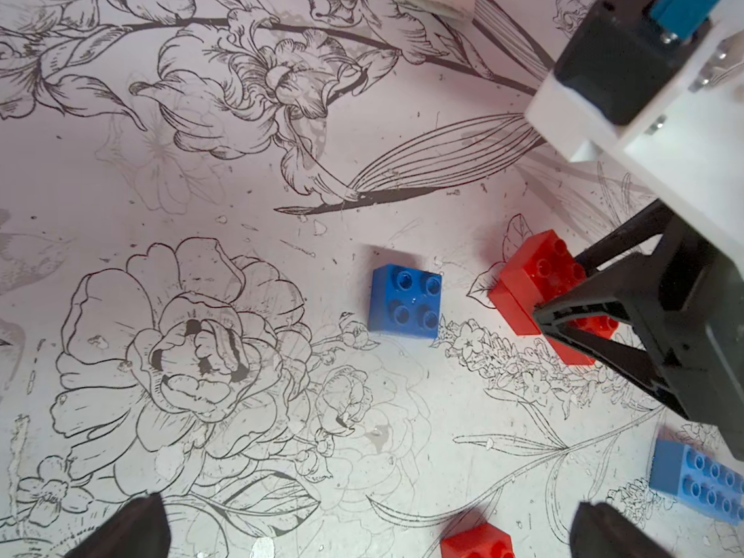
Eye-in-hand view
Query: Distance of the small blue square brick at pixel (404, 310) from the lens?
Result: 216 millimeters.
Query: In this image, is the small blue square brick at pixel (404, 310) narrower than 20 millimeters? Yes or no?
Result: No.
